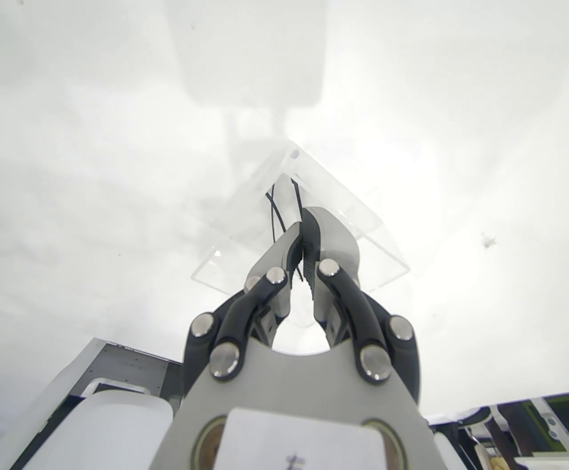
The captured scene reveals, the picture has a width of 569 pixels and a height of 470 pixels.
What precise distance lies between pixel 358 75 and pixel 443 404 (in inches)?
23.26

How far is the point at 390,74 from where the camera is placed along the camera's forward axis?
96mm

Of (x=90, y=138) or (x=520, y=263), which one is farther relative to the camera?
(x=520, y=263)

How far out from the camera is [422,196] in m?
0.133

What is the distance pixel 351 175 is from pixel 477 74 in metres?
0.074

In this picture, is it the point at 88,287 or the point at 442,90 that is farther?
the point at 88,287

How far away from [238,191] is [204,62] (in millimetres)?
67

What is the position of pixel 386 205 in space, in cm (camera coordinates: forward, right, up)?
(13.8, 5.9, 1.0)

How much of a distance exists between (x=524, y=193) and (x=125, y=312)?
37.4cm

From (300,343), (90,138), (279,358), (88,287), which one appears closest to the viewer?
(279,358)

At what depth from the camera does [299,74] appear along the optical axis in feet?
0.313

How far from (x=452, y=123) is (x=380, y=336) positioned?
11.5cm

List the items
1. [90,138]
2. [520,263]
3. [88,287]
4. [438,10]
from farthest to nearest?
[88,287] → [520,263] → [90,138] → [438,10]

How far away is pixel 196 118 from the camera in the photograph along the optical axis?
10.6cm

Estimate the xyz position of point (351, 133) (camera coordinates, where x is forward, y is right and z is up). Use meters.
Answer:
(0.111, 0.028, 0.048)

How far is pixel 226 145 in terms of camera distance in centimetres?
11.4

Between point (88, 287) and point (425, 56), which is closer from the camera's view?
point (425, 56)

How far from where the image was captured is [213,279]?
0.184 metres

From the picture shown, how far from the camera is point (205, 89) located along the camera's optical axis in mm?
99

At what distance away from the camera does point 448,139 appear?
4.43 inches

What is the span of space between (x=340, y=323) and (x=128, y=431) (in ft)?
1.425

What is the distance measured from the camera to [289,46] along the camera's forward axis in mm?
90

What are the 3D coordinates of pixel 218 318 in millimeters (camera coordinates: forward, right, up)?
(72, -30, -36)
